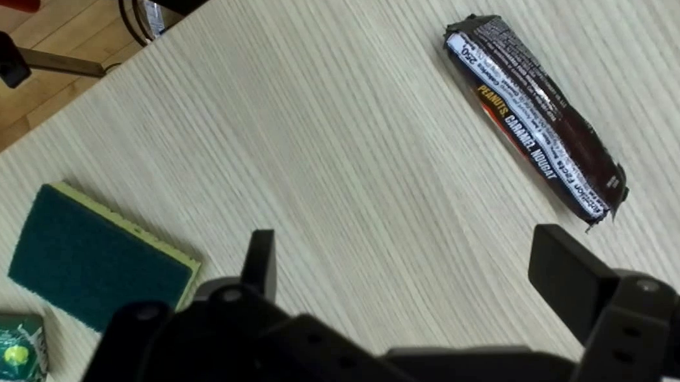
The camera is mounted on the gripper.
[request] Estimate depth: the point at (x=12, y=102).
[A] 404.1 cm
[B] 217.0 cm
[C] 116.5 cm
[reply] C
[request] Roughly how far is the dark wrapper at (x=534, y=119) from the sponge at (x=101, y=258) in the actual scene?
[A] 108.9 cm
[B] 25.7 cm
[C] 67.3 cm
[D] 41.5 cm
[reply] B
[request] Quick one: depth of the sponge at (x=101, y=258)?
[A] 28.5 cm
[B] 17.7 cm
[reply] A
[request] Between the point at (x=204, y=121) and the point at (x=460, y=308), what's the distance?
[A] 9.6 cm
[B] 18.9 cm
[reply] B
